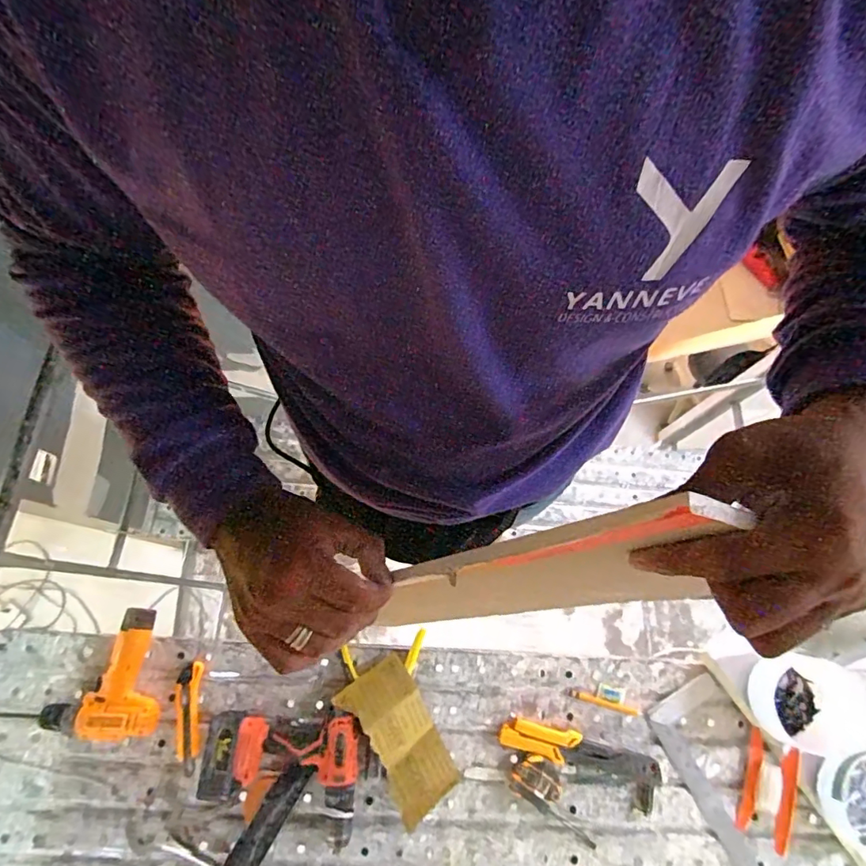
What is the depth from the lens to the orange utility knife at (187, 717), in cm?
85.0
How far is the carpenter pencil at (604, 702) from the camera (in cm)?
89.1
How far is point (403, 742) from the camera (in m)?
0.818
